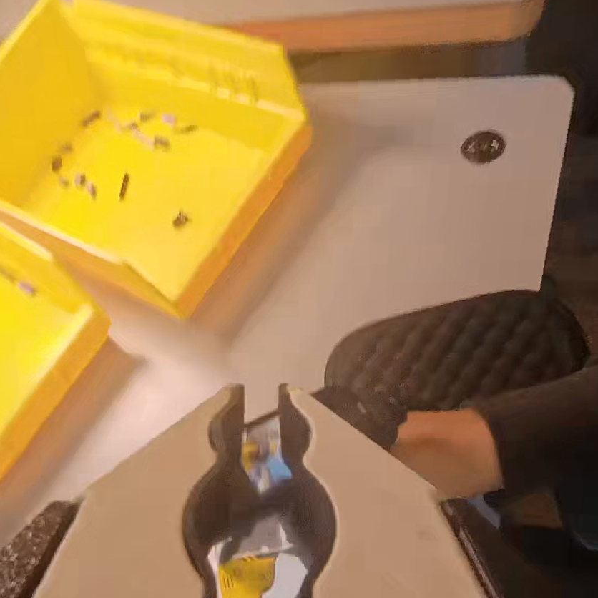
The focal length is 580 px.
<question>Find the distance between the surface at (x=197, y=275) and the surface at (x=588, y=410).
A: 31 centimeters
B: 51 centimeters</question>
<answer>A</answer>
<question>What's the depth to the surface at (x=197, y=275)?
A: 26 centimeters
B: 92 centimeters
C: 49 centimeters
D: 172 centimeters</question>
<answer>C</answer>
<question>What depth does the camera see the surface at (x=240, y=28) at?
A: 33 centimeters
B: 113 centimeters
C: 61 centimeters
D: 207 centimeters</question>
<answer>C</answer>
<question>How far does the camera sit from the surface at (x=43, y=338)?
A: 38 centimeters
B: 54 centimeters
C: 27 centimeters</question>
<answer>B</answer>
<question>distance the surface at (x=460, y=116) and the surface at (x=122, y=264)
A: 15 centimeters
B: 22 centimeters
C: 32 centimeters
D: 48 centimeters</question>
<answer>C</answer>
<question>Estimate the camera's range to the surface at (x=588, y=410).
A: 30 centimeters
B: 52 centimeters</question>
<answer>A</answer>
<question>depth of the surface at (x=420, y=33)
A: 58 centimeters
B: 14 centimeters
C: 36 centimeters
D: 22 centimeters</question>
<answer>A</answer>
